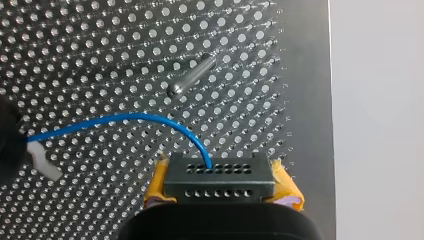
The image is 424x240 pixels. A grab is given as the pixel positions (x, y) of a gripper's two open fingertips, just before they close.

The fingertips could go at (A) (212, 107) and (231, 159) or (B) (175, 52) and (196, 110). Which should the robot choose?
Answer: B

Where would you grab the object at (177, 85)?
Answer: [[165, 62], [202, 103]]

